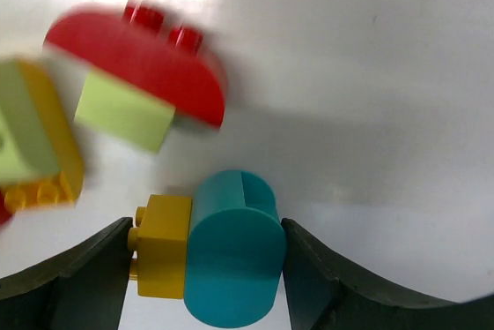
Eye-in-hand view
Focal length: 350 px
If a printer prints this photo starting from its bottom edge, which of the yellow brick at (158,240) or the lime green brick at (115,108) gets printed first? the yellow brick
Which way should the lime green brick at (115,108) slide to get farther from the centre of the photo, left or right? left
